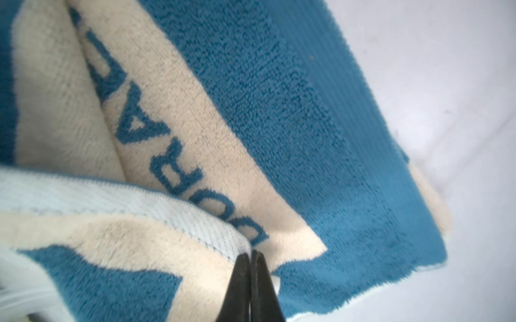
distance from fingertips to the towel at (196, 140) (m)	0.067
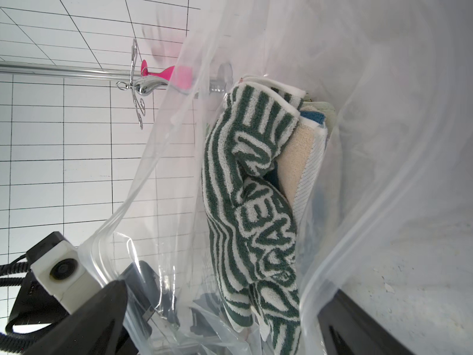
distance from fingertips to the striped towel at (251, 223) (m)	0.121
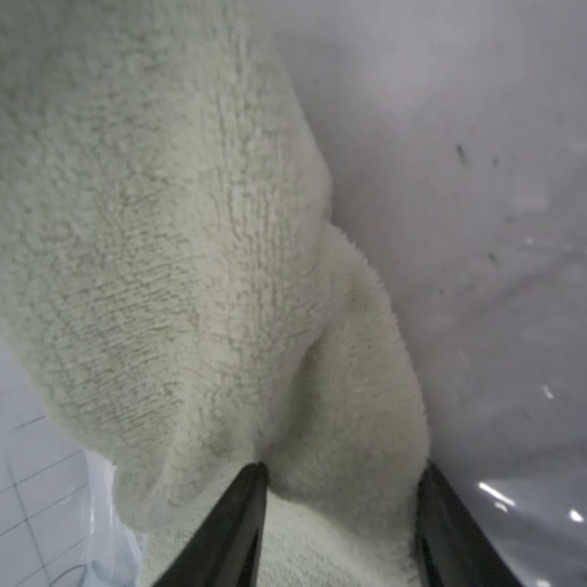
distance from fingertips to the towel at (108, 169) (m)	0.092
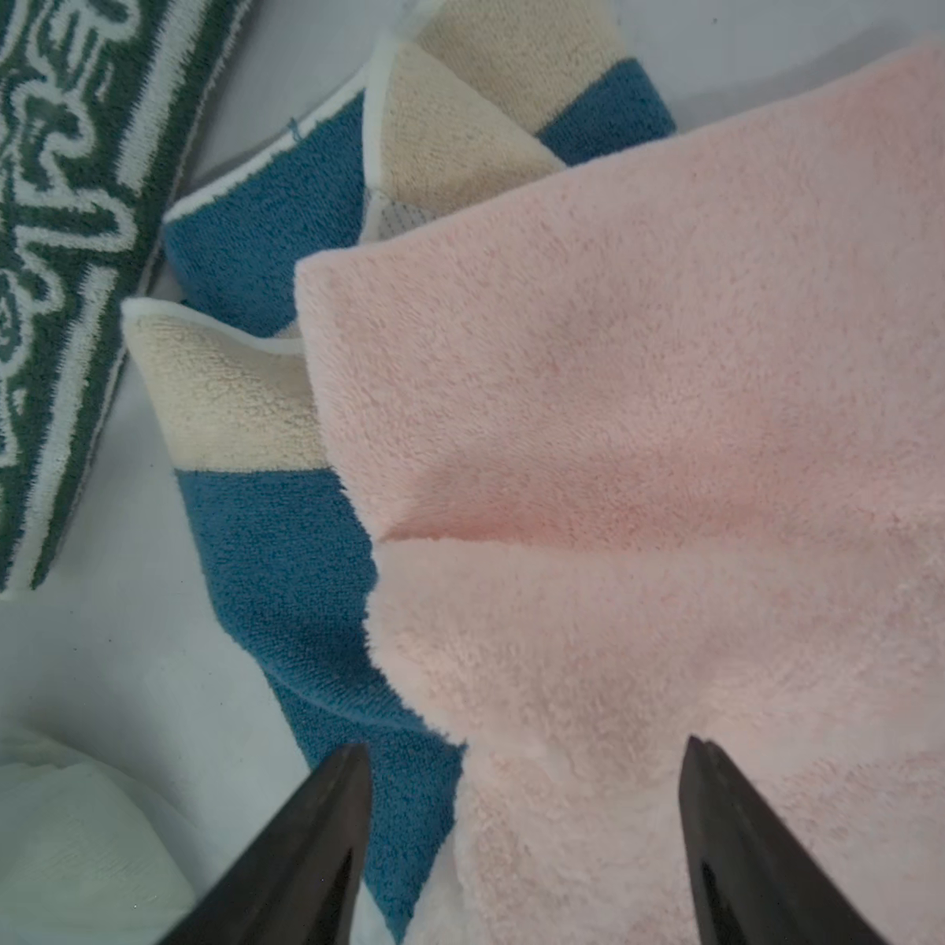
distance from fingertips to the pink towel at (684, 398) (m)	0.097
